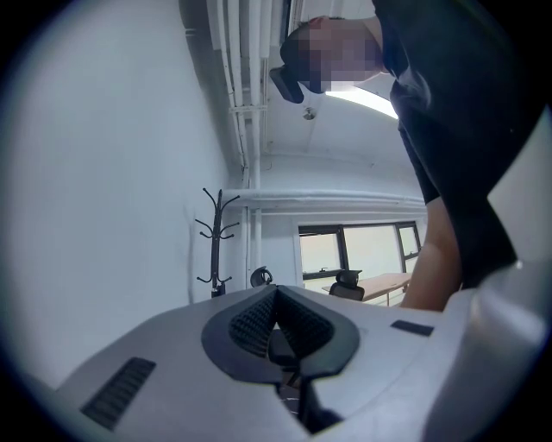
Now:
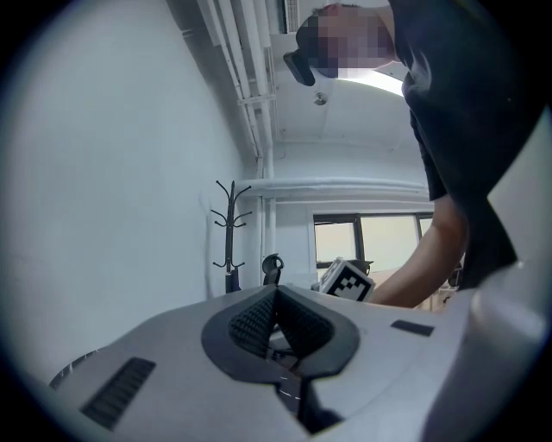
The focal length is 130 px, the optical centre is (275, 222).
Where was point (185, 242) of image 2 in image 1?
[167, 254]
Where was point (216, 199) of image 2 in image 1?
[201, 209]
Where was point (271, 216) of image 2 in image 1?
[256, 227]
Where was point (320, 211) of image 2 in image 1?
[305, 222]
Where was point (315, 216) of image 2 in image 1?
[300, 227]
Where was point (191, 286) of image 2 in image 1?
[174, 303]
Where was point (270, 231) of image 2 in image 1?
[255, 243]
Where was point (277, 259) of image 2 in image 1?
[265, 272]
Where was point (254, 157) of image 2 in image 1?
[241, 167]
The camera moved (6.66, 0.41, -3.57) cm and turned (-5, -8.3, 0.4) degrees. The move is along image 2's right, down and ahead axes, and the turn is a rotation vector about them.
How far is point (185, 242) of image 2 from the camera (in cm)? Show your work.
Same point in image 1: (167, 254)
Lens distortion: too large to triangulate
Estimated depth ~ 81.6 cm
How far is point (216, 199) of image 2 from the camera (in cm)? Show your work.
Same point in image 1: (201, 209)
Lens distortion: too large to triangulate
Estimated depth ~ 125.0 cm
